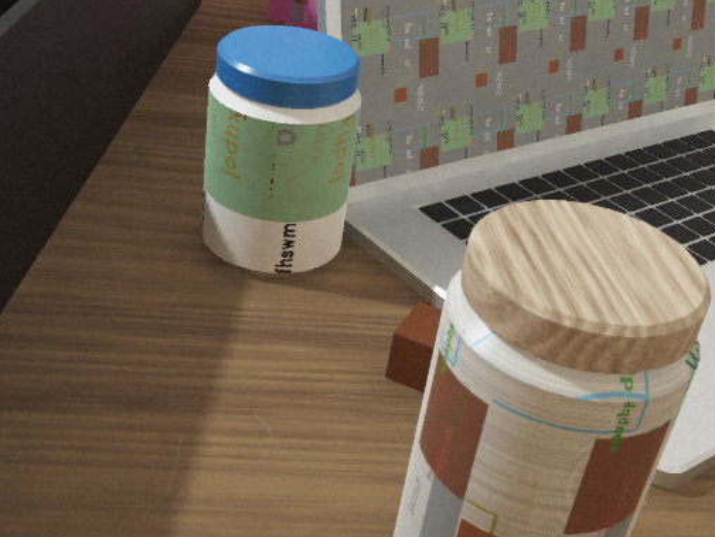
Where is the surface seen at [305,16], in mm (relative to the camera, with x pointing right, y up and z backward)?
(-40, 193, -792)

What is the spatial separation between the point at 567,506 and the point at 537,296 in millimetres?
61

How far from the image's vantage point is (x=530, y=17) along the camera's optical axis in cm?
59.9

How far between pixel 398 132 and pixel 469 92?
2.13 inches

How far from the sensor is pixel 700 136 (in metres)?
0.694

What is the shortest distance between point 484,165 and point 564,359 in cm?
36.9

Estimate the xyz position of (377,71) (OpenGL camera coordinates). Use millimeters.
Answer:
(10, 103, -541)

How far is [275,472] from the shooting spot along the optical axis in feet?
1.289

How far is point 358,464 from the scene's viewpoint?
1.322 feet

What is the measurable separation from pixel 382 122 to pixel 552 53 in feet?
0.435

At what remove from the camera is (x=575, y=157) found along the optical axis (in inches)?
25.17

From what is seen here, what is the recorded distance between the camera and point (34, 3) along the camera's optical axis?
0.440m

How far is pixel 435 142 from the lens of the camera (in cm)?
57.9

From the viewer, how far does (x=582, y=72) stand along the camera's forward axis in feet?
2.097

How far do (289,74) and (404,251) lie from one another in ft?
0.378

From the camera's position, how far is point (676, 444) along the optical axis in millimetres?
420

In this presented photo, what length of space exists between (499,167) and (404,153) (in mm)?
75

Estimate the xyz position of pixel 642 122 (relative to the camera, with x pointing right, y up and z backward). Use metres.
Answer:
(0.190, 0.097, -0.689)
